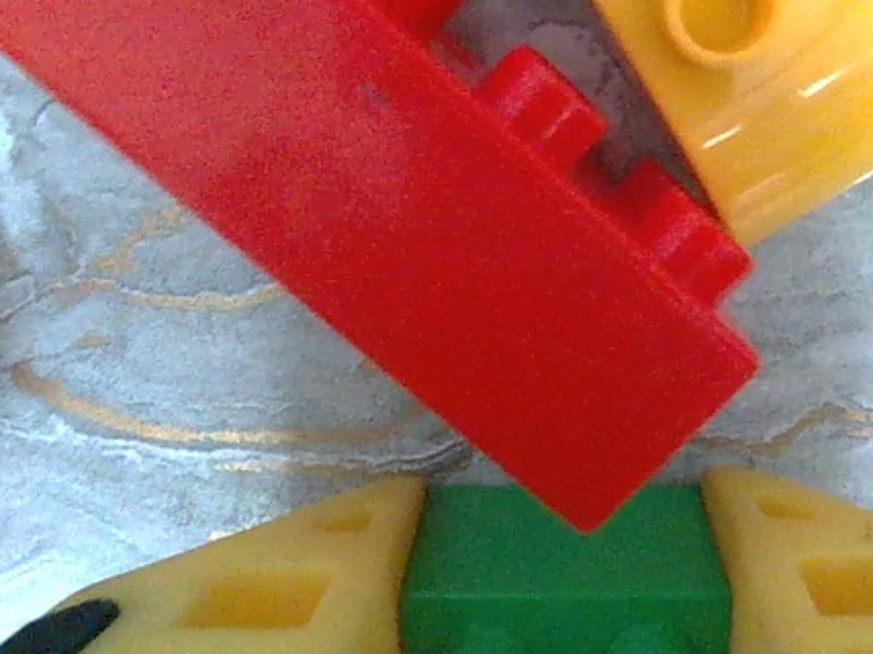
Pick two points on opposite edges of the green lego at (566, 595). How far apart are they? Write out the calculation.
Real size ≈ 3.0 cm
Endpoints: (403, 595), (728, 595)
Size in the image = 728 - 403 = 325 px
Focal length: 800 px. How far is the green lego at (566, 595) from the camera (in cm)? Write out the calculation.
Depth = focal length * real size / size in the image = 800 * 3.0 / 325 = 7.4 cm
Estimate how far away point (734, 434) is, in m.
0.092
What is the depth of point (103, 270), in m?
0.088
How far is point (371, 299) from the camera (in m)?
0.056
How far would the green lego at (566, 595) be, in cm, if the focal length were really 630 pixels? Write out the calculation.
Depth = focal length * real size / size in the image = 630 * 3.0 / 325 = 5.8 cm
